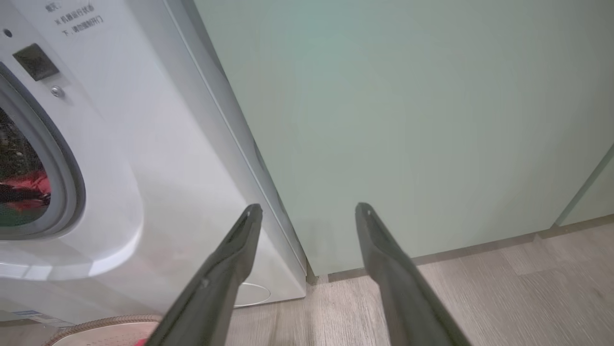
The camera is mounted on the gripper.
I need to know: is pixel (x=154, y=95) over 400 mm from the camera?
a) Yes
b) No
b)
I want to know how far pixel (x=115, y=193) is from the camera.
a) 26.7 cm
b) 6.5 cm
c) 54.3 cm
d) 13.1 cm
a)
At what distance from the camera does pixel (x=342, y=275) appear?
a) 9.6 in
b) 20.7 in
b)
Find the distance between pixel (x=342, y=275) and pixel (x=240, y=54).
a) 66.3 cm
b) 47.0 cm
b)
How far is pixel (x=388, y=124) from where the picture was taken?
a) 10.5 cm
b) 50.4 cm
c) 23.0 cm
c)
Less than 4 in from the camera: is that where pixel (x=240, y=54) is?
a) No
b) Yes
a)
